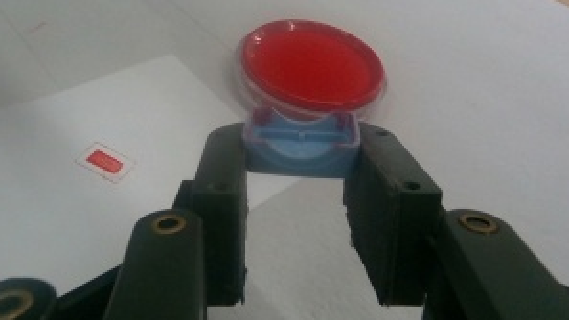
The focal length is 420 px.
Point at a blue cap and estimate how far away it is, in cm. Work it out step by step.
Pixel: (299, 142)
Edge pixels: (245, 139), (359, 147)
Size in the image = √((359 − 245)² + (147 − 139)²) = 114 px
Actual size ≈ 2.3 cm
Depth = focal length × actual size ÷ size in the image = 420 × 2.3 ÷ 114 = 8.5 cm
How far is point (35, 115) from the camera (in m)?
0.182
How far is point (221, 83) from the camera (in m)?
0.216
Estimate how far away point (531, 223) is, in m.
0.179
